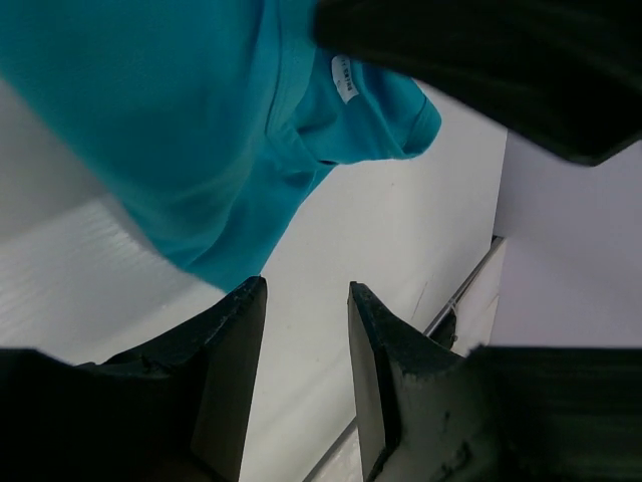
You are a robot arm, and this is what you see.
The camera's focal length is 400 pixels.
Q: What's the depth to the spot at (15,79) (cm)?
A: 11.7 centimetres.
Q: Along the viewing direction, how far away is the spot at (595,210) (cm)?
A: About 55.2 centimetres from the camera.
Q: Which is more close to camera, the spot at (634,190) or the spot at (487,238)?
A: The spot at (634,190) sits closer.
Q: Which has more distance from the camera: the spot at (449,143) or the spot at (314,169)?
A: The spot at (449,143).
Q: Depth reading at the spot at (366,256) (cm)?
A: The camera is 34.3 centimetres from the spot at (366,256).
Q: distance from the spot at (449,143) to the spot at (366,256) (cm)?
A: The distance is about 15.6 centimetres.
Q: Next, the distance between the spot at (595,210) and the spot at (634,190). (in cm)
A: Roughly 5.3 centimetres in a straight line.
